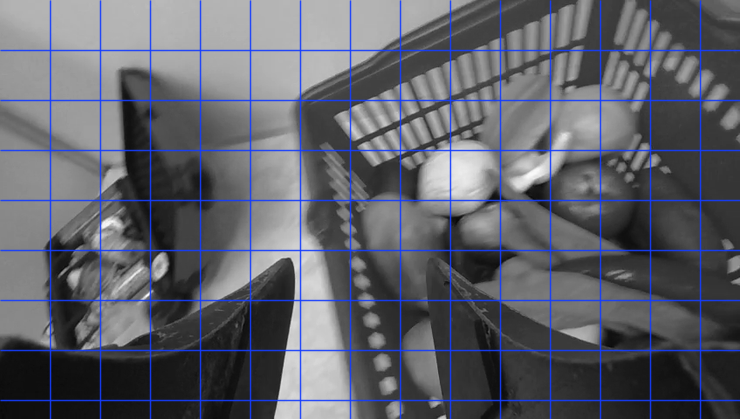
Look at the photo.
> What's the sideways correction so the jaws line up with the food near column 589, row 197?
right: 200 mm
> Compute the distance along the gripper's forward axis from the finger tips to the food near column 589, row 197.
about 145 mm
